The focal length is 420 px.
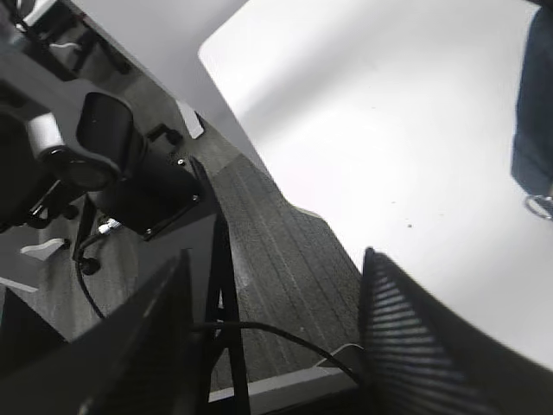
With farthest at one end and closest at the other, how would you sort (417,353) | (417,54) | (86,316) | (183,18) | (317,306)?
(86,316), (317,306), (183,18), (417,54), (417,353)

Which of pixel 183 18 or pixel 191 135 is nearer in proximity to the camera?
pixel 183 18

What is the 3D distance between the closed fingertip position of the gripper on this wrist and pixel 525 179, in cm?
31.3

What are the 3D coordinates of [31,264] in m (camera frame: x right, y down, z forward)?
(-1.210, 0.358, 2.096)

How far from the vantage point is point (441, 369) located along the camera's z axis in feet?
0.22

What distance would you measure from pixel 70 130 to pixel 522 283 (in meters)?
0.41

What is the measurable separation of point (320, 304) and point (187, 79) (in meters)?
0.74

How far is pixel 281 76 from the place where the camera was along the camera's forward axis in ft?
2.02

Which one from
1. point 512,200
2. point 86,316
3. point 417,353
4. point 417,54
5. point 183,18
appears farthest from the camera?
point 86,316

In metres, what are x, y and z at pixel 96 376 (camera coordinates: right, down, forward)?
(-0.028, 0.028, 0.065)

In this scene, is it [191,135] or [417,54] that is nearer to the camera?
[417,54]

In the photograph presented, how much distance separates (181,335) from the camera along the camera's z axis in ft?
0.35

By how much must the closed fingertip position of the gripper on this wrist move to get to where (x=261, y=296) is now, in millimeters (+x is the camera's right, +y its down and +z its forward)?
(-52, 302, 1201)

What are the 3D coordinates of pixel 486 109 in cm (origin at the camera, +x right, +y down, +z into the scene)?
(20.5, -8.2, 42.2)

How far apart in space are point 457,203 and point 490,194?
0.03 meters

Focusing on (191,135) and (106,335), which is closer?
(106,335)

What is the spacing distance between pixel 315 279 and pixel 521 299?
0.93 m

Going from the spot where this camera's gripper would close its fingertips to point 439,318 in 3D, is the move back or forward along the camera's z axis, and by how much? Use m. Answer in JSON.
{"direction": "back", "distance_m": 0.037}

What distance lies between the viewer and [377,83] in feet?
1.68

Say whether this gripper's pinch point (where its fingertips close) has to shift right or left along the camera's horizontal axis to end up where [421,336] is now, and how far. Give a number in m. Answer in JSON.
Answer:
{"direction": "right", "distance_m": 0.027}

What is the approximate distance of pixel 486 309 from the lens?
0.34 meters

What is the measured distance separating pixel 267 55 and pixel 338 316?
764 millimetres

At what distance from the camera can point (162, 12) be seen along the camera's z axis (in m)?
0.67

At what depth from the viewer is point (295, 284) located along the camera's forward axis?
50.21 inches

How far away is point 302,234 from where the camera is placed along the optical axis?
1345mm

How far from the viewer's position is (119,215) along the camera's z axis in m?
0.49

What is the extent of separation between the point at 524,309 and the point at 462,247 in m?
0.07
